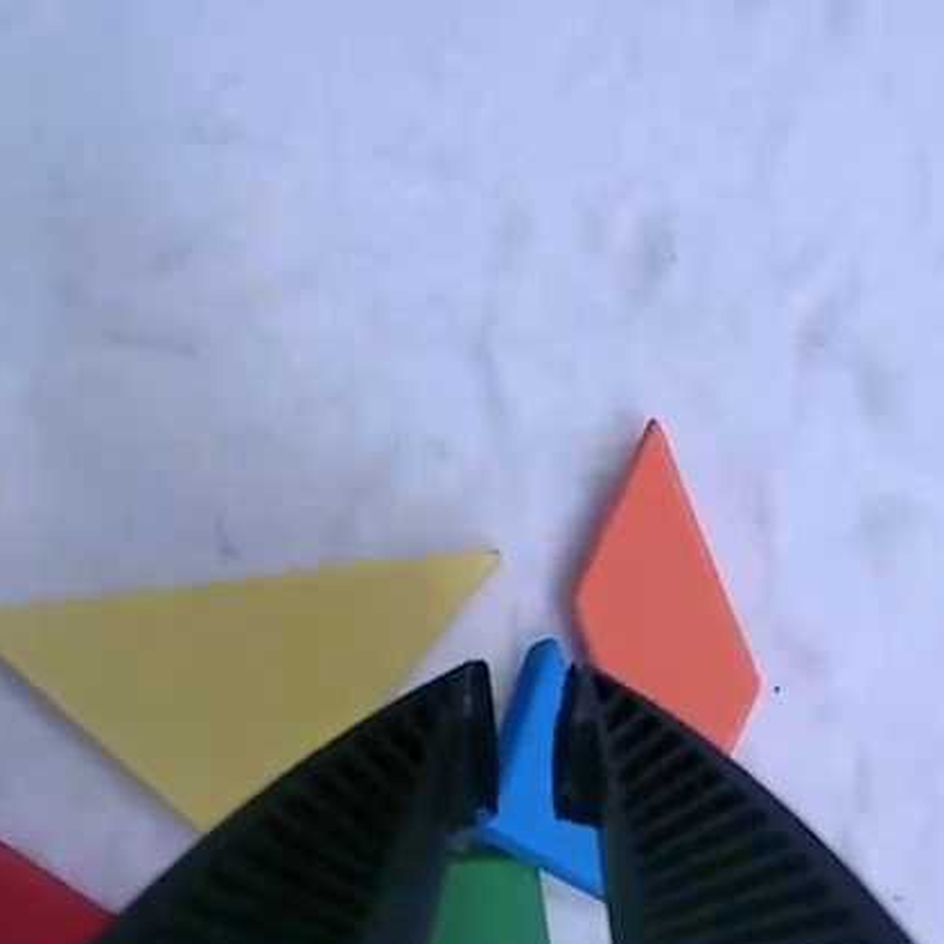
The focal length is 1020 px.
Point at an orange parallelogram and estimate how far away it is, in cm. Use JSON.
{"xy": [669, 592], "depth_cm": 17.8}
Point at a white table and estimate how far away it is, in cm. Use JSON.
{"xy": [897, 272], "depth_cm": 18.3}
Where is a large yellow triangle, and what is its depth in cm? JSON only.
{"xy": [245, 665], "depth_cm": 18.4}
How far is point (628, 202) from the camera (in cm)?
18.8
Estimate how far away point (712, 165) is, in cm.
18.7
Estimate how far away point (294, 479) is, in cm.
18.9
